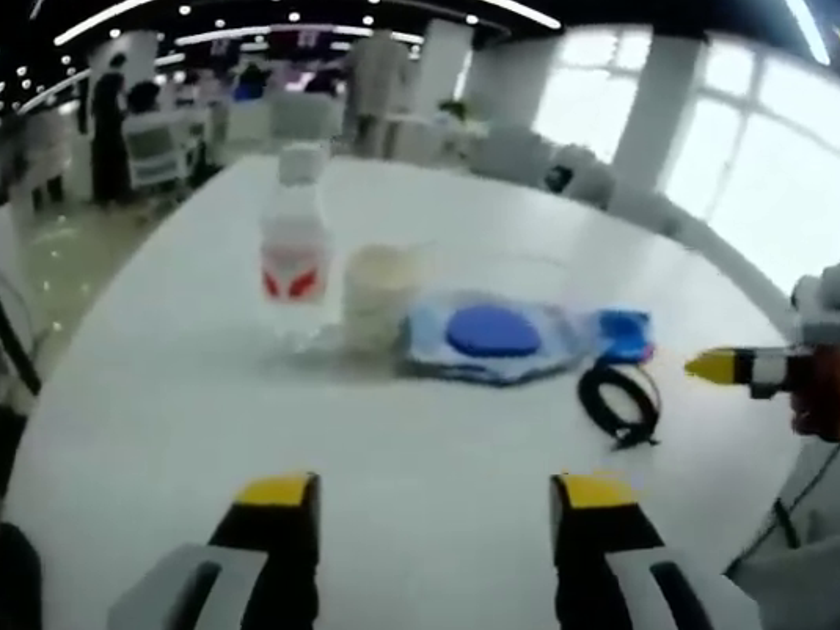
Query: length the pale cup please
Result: about 9.7 centimeters
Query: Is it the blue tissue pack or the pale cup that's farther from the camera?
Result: the blue tissue pack
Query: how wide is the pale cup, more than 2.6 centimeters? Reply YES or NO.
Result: YES
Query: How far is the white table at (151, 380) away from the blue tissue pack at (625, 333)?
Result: about 54.6 centimeters
